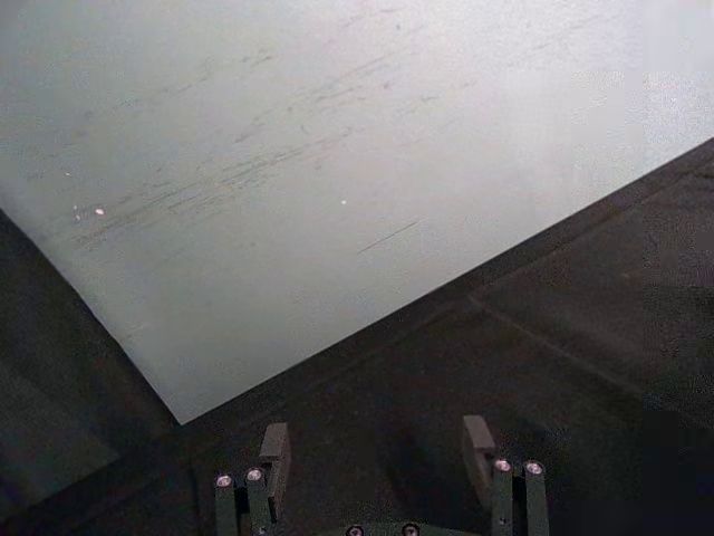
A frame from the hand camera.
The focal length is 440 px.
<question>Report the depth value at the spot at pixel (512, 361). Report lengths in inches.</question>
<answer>13.4</answer>
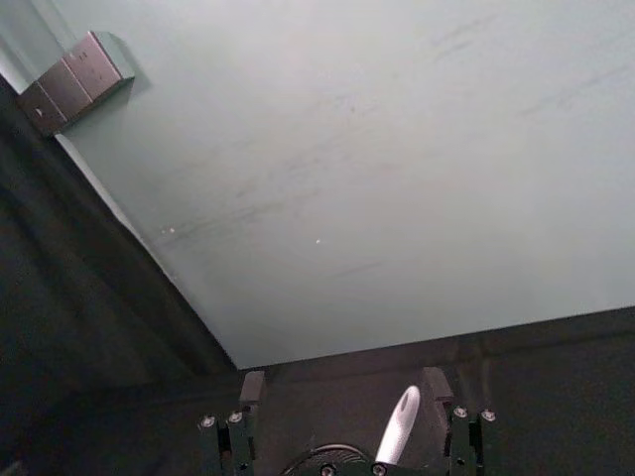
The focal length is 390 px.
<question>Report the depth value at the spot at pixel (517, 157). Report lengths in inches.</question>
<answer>24.7</answer>
